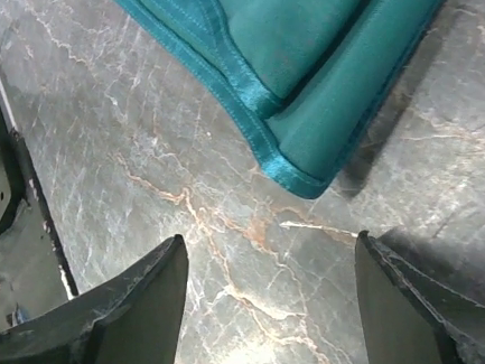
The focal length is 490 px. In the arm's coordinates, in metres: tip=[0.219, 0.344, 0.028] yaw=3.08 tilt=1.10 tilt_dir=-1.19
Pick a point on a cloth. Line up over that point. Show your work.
Cloth: at (287, 6)
Going straight down, the gripper lands at: (314, 243)
Offset right in the picture ~ 0.007 m (measured in the arm's xy plane; from this camera angle, the point appears left of the landing spot)
Offset up in the picture ~ 0.074 m
Picture right, in the arm's axes = (cos(yaw), sin(yaw)) = (cos(3.08), sin(3.08)) = (-0.998, 0.062)
Picture up, in the arm's axes = (-sin(yaw), cos(yaw)) = (-0.062, -0.998)
Move = offset right * picture right + offset up * picture up = 0.007 * (-0.998, 0.062) + 0.074 * (-0.062, -0.998) = (-0.012, -0.073) m
Goal = tip + move = (0.219, 0.344) + (-0.012, -0.073) = (0.207, 0.271) m
Length of the move = sqrt((-0.012)**2 + (-0.073)**2) = 0.074 m
Already lined up (within 0.02 m)? 0.074 >= 0.02, so no
